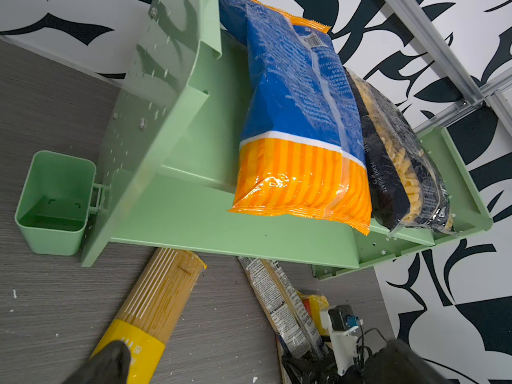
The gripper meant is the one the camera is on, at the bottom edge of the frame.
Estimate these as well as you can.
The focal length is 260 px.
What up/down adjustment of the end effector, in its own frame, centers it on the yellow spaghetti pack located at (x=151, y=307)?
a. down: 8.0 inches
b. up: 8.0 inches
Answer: a.
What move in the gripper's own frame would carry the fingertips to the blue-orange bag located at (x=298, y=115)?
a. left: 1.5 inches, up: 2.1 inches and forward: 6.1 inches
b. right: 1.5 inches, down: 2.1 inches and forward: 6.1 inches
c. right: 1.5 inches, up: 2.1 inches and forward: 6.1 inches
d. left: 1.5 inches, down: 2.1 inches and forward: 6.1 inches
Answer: c.
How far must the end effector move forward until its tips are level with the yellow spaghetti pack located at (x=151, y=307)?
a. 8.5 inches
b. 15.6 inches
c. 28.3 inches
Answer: a.
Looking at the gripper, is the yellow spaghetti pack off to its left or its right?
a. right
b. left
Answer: b.
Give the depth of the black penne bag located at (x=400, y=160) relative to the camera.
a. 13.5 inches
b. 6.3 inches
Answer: a.
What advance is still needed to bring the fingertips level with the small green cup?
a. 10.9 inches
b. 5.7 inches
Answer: a.
